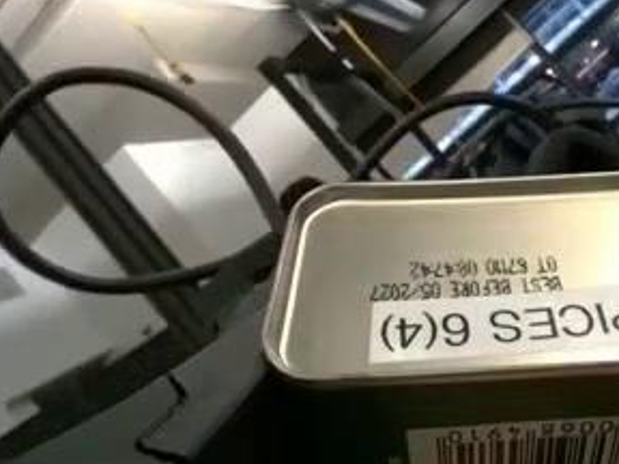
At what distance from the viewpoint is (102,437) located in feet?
0.224

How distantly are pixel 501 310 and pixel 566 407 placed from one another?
0.046 feet

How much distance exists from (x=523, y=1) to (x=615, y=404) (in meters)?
4.043

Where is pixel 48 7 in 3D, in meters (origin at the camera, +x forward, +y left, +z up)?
(2.890, 0.977, 0.863)

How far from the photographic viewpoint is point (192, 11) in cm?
353.2

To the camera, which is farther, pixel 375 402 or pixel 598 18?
pixel 598 18

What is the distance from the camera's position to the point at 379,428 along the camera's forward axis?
0.273 feet

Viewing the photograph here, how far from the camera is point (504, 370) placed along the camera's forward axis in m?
0.077

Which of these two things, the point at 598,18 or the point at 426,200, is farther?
the point at 598,18

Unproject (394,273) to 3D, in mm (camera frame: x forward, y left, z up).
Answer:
(87, -11, -5)

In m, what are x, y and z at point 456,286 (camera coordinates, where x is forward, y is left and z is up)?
(0.085, -0.018, -0.007)

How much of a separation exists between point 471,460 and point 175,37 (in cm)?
356.0

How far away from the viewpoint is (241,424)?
7.3cm

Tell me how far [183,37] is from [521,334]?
360.1cm

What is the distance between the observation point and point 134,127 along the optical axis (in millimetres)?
3551

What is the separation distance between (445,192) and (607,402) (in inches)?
1.36

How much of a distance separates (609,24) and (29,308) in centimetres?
317.8

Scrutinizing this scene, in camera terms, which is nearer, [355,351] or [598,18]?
[355,351]

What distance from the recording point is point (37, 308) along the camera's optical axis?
3.351 meters

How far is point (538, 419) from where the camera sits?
82mm

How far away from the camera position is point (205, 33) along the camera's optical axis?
11.780 feet
